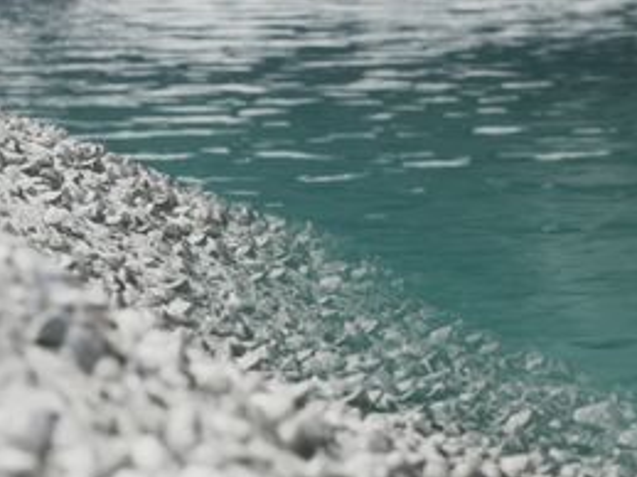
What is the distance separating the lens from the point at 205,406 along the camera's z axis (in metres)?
6.41

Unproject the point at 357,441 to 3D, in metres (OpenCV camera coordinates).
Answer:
(0.19, 1.01, 7.03)

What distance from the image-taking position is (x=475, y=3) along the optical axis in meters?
31.9

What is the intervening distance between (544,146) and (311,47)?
9062mm

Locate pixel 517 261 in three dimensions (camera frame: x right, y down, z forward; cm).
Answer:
(176, 20, 1262)

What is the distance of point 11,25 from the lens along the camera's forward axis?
28.5 metres

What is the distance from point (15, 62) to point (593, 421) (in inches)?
651

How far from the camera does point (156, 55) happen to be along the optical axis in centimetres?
2443

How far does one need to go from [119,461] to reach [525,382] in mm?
4852

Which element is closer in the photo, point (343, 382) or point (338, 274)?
point (343, 382)

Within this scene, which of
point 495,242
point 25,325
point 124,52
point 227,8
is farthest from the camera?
point 227,8

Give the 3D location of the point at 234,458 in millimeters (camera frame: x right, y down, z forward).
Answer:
(-363, 949, 6026)

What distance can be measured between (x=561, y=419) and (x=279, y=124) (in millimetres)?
9886

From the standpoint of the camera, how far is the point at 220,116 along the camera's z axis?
1908cm

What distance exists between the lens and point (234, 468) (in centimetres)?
587

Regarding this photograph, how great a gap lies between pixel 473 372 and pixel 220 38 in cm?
1748

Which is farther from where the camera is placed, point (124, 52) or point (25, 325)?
point (124, 52)

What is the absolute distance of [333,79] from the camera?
72.4ft

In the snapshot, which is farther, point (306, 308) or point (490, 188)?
point (490, 188)

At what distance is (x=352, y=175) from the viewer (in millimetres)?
15690

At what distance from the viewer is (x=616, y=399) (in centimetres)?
971

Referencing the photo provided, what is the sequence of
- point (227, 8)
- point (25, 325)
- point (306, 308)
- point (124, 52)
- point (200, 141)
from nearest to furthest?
point (25, 325) < point (306, 308) < point (200, 141) < point (124, 52) < point (227, 8)

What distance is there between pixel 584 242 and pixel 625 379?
325 cm
